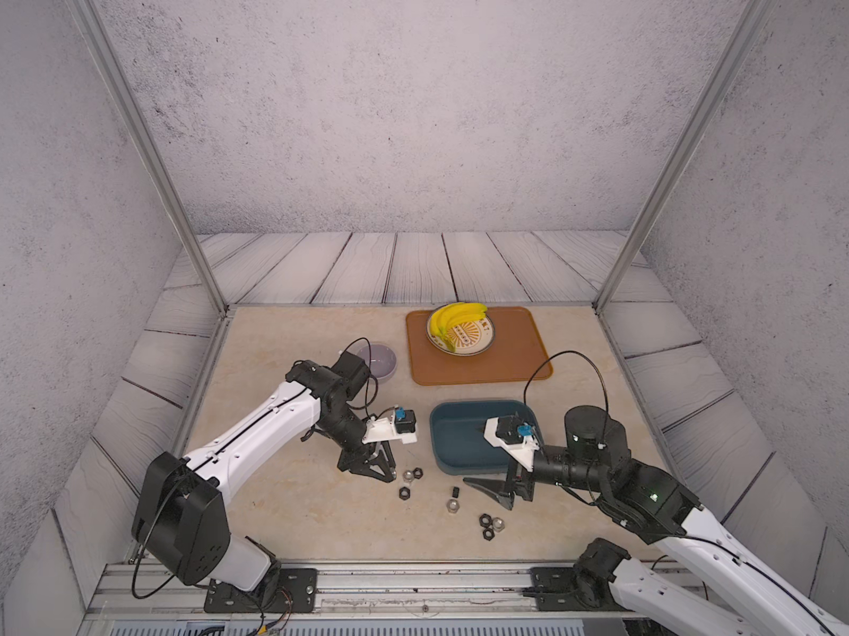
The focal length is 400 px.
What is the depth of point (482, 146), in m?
0.908
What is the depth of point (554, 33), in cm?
75.2
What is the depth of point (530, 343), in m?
1.129
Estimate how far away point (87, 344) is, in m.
0.716
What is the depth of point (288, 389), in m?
0.559
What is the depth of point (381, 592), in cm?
75.6
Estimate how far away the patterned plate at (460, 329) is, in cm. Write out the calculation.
True size: about 20.5 cm
Edges: (425, 329), (496, 329)
Apparent size = 496 - 425 = 71 px
Distance = focal length * true size / apparent size = 400 * 20.5 / 71 = 115.5 cm
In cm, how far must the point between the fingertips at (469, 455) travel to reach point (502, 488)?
9.8
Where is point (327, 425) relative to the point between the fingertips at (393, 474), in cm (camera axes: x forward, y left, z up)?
-7.0, 10.8, 10.4
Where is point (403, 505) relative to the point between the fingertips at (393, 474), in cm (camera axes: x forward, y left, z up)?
13.1, -2.2, -11.1
